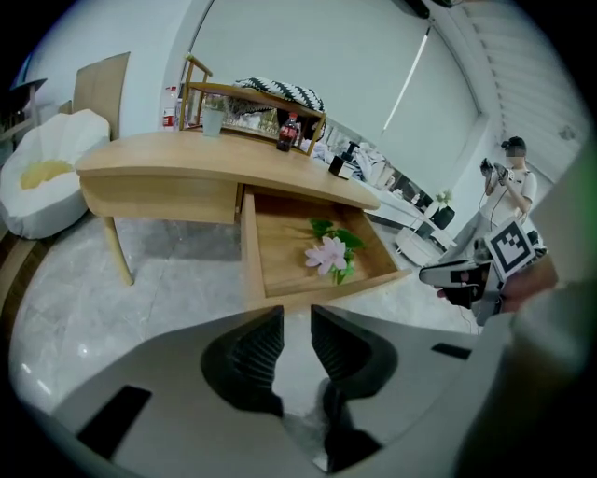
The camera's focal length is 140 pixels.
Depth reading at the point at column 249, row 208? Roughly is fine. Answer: 231mm
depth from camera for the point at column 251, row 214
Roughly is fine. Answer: 224mm
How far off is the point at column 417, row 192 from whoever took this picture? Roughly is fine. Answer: 1780mm
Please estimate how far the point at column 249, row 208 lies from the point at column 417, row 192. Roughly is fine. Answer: 2593mm
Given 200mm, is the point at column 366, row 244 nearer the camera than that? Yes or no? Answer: no
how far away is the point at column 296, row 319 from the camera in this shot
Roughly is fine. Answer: 504mm
